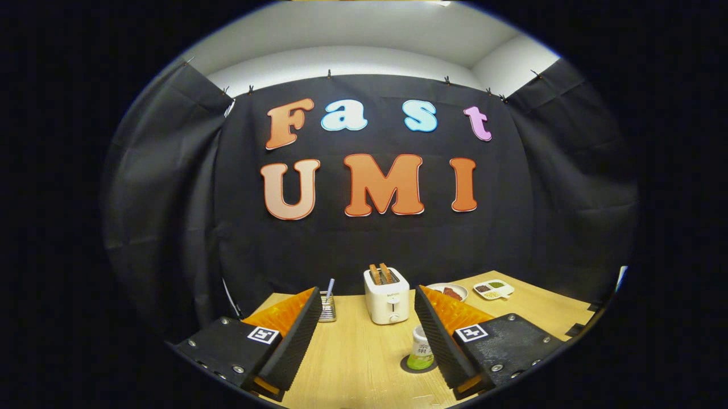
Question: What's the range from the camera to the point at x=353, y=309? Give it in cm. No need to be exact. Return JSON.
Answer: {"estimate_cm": 56}

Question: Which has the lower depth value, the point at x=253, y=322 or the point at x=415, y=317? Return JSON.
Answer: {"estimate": "point at x=253, y=322"}

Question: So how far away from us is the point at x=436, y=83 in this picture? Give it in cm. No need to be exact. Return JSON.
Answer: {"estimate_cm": 88}

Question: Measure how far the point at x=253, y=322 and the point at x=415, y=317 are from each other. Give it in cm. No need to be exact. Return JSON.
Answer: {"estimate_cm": 56}

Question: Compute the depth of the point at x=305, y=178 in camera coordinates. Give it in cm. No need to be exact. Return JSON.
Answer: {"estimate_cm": 76}

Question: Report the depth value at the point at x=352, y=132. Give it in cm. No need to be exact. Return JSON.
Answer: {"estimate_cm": 79}

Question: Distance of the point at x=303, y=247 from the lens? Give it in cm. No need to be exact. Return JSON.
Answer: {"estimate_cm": 76}

